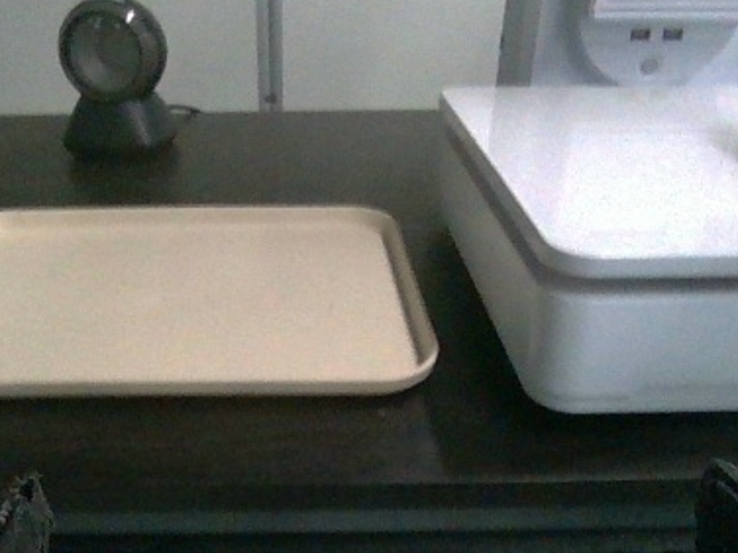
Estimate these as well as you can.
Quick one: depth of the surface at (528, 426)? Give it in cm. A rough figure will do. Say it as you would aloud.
thirty-six centimetres
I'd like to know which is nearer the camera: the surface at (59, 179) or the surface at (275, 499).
the surface at (275, 499)
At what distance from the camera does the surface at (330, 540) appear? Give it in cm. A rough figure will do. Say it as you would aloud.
thirty-three centimetres
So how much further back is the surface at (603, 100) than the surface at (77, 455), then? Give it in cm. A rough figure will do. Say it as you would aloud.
twenty-one centimetres
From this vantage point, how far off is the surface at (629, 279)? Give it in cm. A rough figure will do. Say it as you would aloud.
thirty-three centimetres
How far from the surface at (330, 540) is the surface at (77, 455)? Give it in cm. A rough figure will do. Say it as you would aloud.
twelve centimetres
